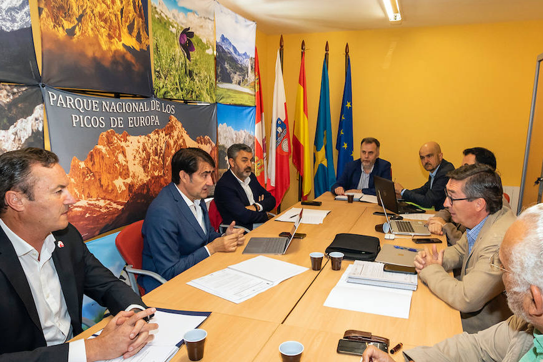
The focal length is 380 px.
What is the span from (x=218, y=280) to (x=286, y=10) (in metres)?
4.18

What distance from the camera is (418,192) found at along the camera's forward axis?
459cm

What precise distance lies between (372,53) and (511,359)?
17.9 ft

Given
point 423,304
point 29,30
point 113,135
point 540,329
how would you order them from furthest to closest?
point 113,135
point 29,30
point 423,304
point 540,329

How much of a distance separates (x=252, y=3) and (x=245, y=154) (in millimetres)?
2219

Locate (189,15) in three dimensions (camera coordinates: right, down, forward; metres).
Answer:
(-0.80, -1.63, 3.97)

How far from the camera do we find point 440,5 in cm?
456

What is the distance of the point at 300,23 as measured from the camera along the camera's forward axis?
5.64 m

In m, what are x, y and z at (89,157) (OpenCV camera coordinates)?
(-1.30, -0.16, 2.86)

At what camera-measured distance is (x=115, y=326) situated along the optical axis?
52.3 inches

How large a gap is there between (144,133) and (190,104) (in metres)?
0.82

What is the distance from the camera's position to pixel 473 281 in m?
1.59

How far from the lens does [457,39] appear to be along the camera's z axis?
5352 mm

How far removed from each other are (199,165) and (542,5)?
4573 mm

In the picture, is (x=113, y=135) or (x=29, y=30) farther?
(x=113, y=135)

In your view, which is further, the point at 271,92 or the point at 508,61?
the point at 271,92

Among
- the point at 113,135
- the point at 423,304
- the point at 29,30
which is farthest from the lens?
the point at 113,135

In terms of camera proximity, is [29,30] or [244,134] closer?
[29,30]

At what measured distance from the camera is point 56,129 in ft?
8.61

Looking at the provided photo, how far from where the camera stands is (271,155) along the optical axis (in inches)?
234

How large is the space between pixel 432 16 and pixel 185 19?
10.6 ft

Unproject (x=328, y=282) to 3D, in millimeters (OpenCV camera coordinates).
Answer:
(304, 527, 1894)

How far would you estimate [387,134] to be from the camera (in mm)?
5887
